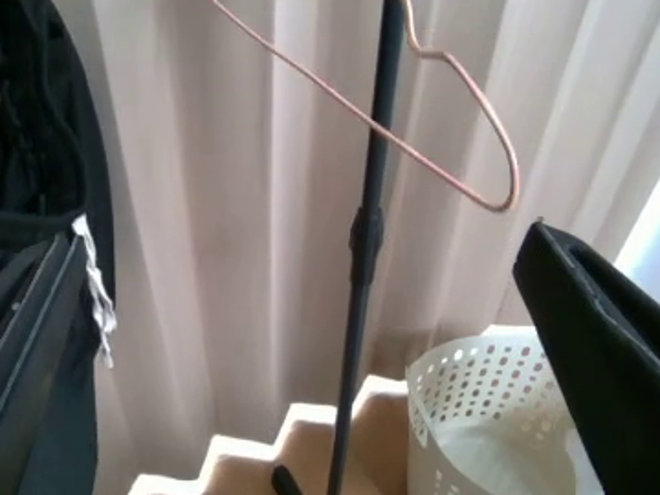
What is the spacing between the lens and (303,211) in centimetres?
104.7

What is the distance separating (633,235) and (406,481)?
840 millimetres

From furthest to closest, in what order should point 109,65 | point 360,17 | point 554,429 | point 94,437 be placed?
point 554,429 → point 360,17 → point 109,65 → point 94,437

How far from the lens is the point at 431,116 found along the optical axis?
1.001 meters

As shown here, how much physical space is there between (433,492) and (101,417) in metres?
0.599

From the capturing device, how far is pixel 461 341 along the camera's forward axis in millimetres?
1216

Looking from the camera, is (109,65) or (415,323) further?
(415,323)

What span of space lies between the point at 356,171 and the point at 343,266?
207mm

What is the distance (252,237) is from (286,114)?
198 millimetres

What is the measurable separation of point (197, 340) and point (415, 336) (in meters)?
0.555

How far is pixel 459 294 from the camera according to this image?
4.516 feet

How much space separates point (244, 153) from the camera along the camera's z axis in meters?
0.829

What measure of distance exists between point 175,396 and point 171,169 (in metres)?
0.430

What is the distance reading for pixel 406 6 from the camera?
48.8 cm

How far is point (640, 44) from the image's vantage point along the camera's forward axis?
1136 millimetres

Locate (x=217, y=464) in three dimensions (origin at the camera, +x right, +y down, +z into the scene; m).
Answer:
(-0.253, 0.484, 1.308)

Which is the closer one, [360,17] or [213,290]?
[360,17]

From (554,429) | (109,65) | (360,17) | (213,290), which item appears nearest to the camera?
(109,65)

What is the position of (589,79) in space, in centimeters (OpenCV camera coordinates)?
(44.7, -29.3, 112.9)

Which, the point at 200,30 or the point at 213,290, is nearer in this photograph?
the point at 200,30

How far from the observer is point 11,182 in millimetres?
431

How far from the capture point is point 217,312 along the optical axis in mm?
1045

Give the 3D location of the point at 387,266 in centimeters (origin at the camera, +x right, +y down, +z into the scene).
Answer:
(10.8, 3.7, 121.0)
